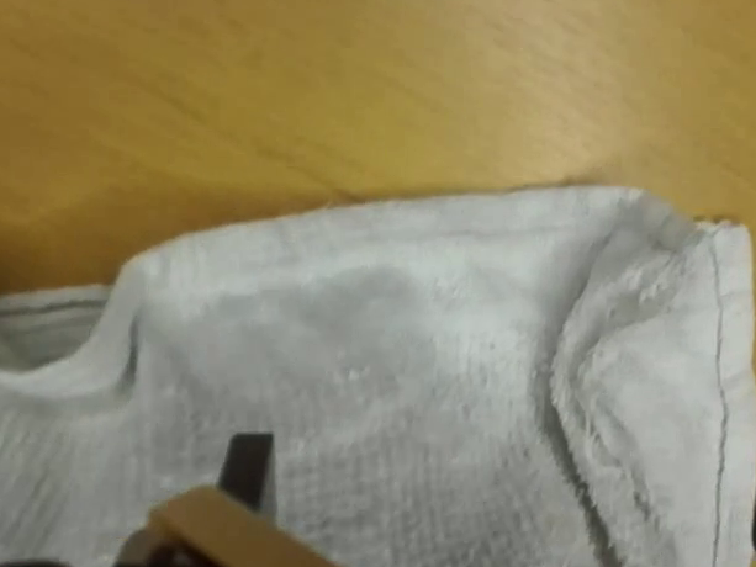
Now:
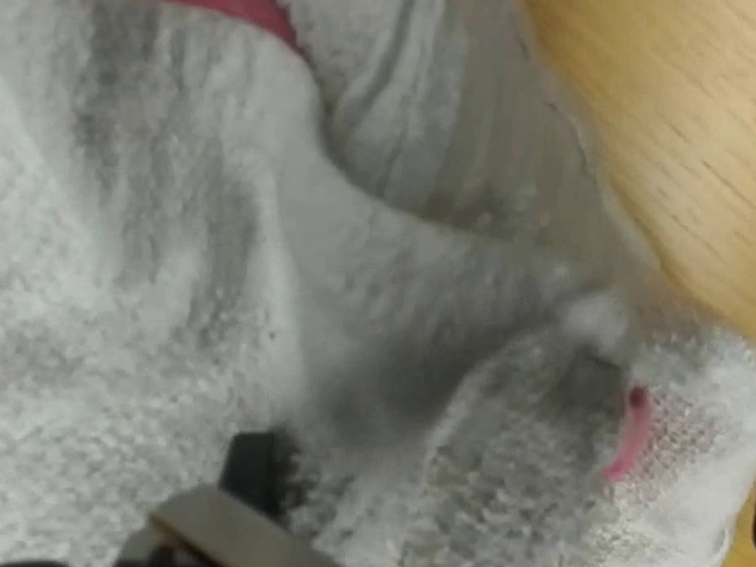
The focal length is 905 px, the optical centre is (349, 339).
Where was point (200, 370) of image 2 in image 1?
out of view
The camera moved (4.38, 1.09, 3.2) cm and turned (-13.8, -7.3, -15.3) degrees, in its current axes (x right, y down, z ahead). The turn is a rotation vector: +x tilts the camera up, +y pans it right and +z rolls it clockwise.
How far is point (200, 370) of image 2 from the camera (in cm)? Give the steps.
Match in image 1: out of view, so can't triangulate
Depth ≈ 16.2 cm
